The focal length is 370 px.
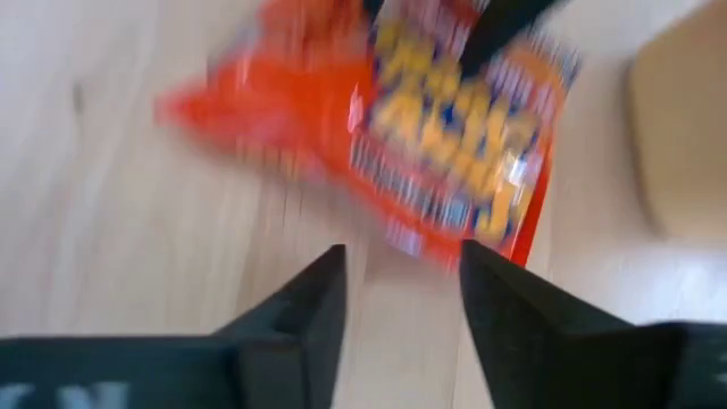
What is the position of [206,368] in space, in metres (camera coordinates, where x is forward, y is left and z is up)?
(0.037, 0.016, -0.017)

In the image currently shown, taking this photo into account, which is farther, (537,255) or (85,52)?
(537,255)

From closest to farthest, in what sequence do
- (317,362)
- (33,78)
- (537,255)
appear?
(317,362) < (33,78) < (537,255)

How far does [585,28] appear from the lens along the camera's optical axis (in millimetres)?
219

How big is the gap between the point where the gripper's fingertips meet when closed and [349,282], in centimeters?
4.6

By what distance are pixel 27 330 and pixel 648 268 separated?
0.924 feet

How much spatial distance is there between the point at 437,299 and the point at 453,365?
0.03 m

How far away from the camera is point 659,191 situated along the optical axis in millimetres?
194

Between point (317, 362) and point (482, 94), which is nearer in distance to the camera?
point (317, 362)

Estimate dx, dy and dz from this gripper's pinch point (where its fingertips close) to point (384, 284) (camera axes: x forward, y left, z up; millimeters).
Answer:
(46, 1, -15)

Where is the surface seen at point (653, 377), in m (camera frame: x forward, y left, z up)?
(0.040, -0.032, -0.019)

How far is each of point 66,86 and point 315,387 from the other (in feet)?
0.44

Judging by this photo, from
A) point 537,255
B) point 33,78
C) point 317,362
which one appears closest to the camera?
point 317,362

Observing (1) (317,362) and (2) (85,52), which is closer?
(1) (317,362)

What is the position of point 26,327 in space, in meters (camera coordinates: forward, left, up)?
(0.115, 0.105, -0.039)

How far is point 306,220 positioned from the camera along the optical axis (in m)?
0.15

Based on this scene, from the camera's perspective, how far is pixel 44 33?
0.13 metres

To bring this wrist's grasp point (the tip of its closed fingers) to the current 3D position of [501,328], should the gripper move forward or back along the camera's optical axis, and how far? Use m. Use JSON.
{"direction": "back", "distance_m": 0.033}

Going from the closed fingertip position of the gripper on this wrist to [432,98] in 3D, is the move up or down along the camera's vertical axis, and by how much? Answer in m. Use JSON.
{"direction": "up", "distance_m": 0.056}

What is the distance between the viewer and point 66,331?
0.12 m

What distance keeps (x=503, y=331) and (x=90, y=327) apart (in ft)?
0.42

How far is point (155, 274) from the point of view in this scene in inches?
5.05

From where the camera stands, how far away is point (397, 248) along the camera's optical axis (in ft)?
0.52

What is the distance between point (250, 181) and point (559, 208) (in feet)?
0.51

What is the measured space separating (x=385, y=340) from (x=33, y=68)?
0.528 ft

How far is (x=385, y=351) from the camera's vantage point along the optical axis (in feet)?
0.50

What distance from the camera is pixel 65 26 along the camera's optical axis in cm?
13.0
